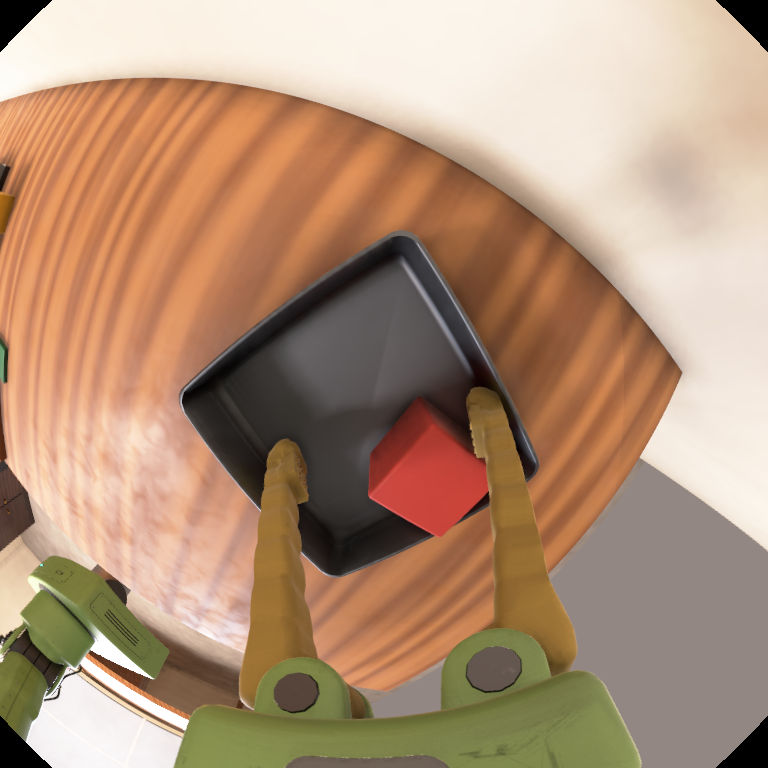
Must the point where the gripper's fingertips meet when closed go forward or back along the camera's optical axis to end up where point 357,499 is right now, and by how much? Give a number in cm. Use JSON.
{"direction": "forward", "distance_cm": 3.0}

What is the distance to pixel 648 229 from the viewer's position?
98 millimetres

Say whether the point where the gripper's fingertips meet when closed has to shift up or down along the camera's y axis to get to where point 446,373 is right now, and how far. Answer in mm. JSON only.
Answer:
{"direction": "up", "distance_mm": 35}

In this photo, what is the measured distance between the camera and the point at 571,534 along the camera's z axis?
223mm

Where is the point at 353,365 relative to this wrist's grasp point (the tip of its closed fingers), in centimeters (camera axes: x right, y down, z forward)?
(-1.8, -3.9, 0.9)

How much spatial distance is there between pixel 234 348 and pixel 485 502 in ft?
0.515

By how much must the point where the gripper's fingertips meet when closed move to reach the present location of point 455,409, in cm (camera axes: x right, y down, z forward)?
(4.5, -1.2, 1.7)

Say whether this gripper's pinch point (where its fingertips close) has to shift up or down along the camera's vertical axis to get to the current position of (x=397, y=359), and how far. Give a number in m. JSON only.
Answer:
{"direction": "up", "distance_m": 0.043}

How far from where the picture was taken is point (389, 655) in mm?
262

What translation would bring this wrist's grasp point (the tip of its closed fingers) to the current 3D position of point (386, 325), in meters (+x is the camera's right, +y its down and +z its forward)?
(0.002, -0.062, 0.004)

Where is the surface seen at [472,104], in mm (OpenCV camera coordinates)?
(41, -130, 95)

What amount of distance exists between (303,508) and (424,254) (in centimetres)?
17.4

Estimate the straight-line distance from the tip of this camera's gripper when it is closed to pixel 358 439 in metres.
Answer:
0.026

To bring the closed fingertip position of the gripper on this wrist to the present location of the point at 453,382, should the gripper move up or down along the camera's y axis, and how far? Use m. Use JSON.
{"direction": "up", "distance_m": 0.029}

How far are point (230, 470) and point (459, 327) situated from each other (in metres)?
0.145

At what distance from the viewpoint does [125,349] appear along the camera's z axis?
0.175 m

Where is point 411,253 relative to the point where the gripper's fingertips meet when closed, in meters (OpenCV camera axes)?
(0.014, -0.095, -0.026)

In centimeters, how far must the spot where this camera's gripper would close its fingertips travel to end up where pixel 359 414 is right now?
2.4

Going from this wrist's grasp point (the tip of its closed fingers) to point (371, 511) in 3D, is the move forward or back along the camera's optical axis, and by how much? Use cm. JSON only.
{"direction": "forward", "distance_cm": 3.3}

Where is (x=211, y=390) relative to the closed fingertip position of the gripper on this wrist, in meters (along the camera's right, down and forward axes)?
(-0.109, -0.024, 0.001)
